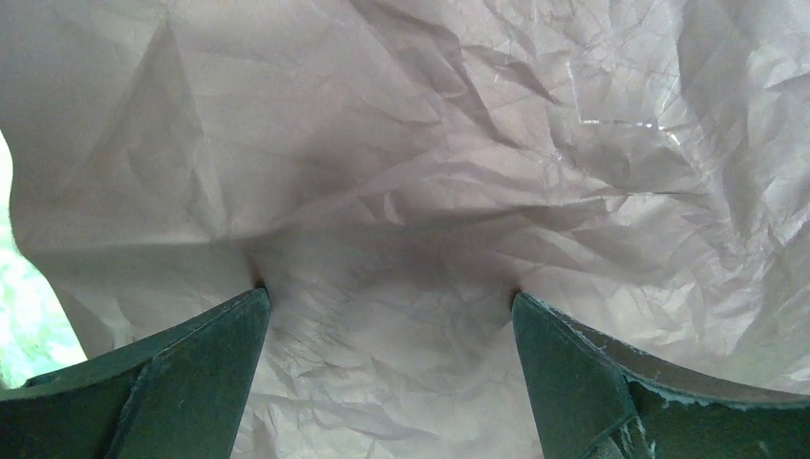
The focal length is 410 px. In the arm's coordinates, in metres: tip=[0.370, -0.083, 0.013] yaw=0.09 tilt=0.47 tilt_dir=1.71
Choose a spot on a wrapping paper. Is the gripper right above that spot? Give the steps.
Wrapping paper: at (409, 157)
Where the gripper would land: (389, 299)
Error right in the image ≈ 0.007 m
Error up in the image ≈ 0.052 m
Image right, in the arm's axes = (cos(yaw), sin(yaw)) = (cos(0.09), sin(0.09)) = (0.996, 0.090)
Image up, in the arm's axes = (-sin(yaw), cos(yaw)) = (-0.090, 0.996)
Move = error right × image right + error up × image up = 0.007 × (0.996, 0.090) + 0.052 × (-0.090, 0.996) = (0.002, 0.052) m
Goal = tip + move = (0.370, -0.083) + (0.002, 0.052) = (0.372, -0.031) m
Length of the move = √(0.002² + 0.052²) = 0.052 m
Lined up (within 0.02 m)? 0.052 ≥ 0.02, so no
